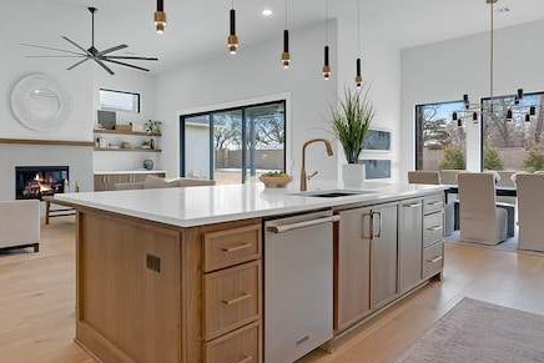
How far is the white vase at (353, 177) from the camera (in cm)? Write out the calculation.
Opposite edges: (353, 163), (353, 187)
Actual span ≈ 20.1 cm
Span in pixels = 187 - 163 = 24 px
Focal length ≈ 380 px
Distance from the camera = focal length · actual span / span in pixels = 380 · 20.1 / 24 = 318.3 cm
